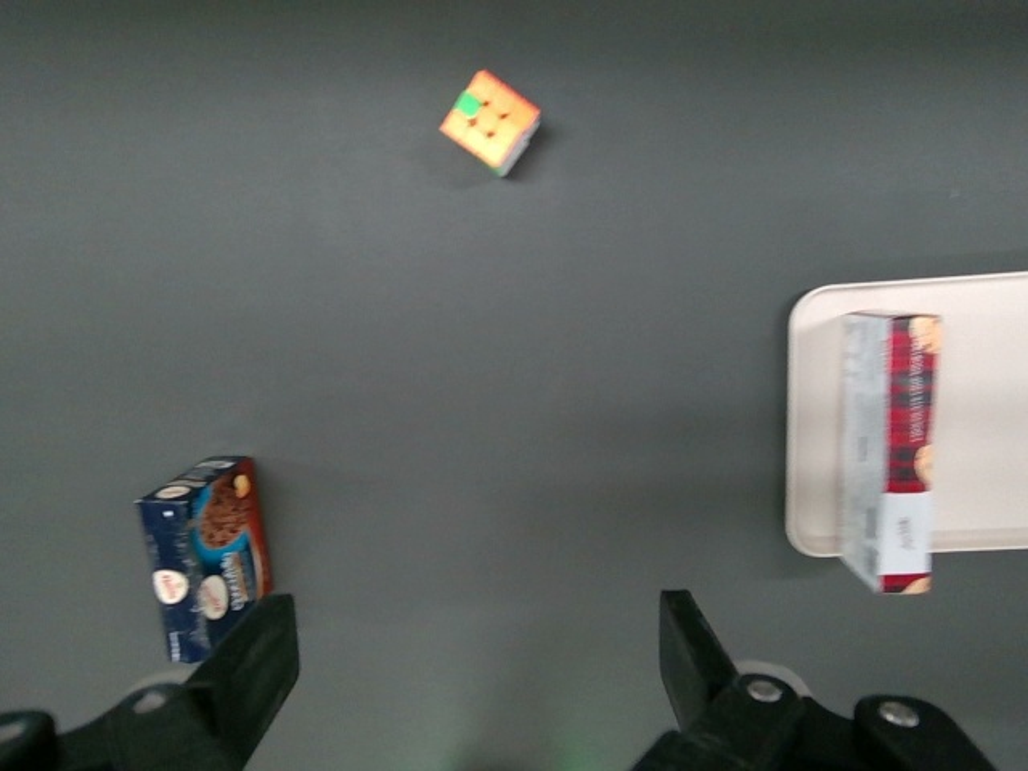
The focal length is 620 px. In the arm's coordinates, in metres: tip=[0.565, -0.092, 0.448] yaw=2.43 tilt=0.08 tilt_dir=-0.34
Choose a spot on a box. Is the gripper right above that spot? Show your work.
Box: at (887, 450)
Going straight down, the gripper lands at: (536, 361)
Offset right in the image ~ 0.281 m
Offset up in the image ~ -0.058 m
Image right, in the arm's axes = (cos(yaw), sin(yaw)) = (cos(2.43), sin(2.43)) = (-0.757, 0.653)
Image up, in the arm's axes = (-sin(yaw), cos(yaw)) = (-0.653, -0.757)
Move = offset right * image right + offset up * image up = 0.281 * (-0.757, 0.653) + (-0.058) * (-0.653, -0.757) = (-0.175, 0.227) m
Target = tip + move = (0.565, -0.092) + (-0.175, 0.227) = (0.390, 0.135) m
Distance to move = sqrt((-0.175)**2 + 0.227**2) = 0.287 m
Lined up (within 0.02 m)? 0.287 >= 0.02, so no
